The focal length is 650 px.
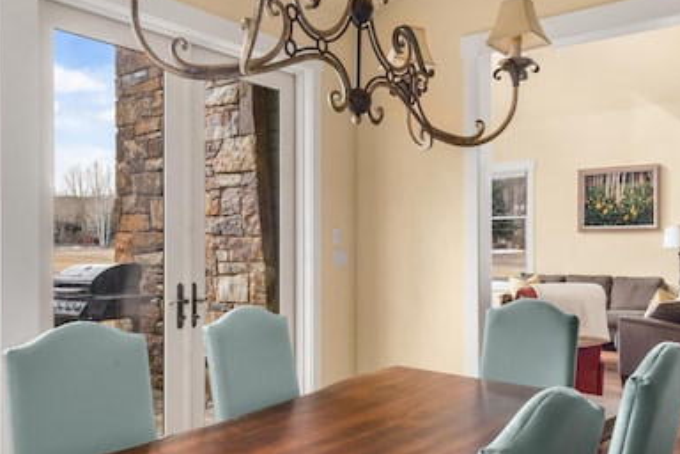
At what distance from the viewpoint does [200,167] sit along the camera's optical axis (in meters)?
3.34

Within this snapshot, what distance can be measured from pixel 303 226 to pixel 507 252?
5401mm

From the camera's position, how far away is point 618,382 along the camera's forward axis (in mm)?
5556

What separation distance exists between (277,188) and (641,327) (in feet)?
11.2

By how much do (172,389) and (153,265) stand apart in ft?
2.04

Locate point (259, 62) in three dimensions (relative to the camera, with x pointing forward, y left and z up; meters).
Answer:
(1.38, 0.17, 0.34)

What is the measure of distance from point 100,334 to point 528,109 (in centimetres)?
759

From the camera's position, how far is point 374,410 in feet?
6.41

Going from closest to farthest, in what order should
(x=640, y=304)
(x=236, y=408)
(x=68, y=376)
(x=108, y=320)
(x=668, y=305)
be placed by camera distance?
(x=68, y=376) < (x=236, y=408) < (x=108, y=320) < (x=668, y=305) < (x=640, y=304)

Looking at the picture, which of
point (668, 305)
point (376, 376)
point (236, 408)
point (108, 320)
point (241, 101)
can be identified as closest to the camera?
point (236, 408)

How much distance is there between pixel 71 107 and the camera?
282 centimetres

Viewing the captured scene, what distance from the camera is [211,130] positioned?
3.45m

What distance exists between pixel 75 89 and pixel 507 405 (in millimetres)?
2186

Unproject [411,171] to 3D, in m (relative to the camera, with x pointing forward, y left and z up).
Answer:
(3.90, -0.43, 0.33)

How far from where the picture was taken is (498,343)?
2502mm

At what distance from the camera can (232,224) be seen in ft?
11.5

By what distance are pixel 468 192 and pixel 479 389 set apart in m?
1.67

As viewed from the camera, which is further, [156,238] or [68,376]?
[156,238]

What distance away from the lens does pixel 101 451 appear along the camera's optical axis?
66.6 inches

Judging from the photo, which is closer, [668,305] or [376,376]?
[376,376]

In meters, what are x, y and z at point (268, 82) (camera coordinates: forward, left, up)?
(3.73, 0.41, 0.82)

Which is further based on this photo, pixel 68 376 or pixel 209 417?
pixel 209 417

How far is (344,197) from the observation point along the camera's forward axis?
4.03 metres
